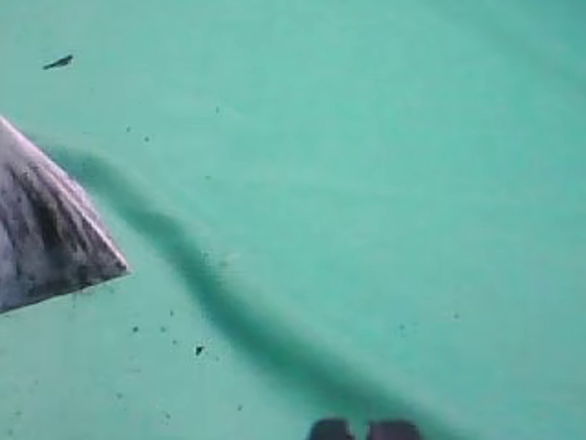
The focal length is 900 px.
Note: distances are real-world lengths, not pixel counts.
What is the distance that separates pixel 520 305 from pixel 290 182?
113 millimetres

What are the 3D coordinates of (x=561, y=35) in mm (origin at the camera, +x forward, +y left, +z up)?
(507, -154, 106)

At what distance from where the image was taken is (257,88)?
444mm

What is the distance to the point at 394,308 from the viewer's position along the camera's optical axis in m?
0.320

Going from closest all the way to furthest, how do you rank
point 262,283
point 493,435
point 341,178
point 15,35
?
1. point 493,435
2. point 262,283
3. point 341,178
4. point 15,35

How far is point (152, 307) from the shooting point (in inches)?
12.51

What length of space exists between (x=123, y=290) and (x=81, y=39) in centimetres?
20.1

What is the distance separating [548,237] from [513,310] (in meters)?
0.050

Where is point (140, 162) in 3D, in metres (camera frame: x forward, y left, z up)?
(0.388, 0.065, 0.025)

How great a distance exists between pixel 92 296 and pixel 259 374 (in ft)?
0.227

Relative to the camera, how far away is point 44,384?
0.950 feet

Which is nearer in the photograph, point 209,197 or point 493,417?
point 493,417

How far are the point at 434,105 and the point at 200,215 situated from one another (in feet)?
0.470

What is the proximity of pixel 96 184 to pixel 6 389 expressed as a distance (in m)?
0.109

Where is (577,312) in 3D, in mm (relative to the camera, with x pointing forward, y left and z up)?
(321, -104, -34)

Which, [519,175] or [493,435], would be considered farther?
[519,175]

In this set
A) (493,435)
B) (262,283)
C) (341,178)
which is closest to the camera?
(493,435)

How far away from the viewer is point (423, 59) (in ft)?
1.567

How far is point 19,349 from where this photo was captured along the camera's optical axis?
0.988 ft

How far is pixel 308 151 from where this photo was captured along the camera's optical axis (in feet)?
1.319

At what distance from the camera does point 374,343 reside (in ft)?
1.002

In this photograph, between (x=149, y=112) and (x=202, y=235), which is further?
(x=149, y=112)

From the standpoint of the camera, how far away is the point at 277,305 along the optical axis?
1.047ft
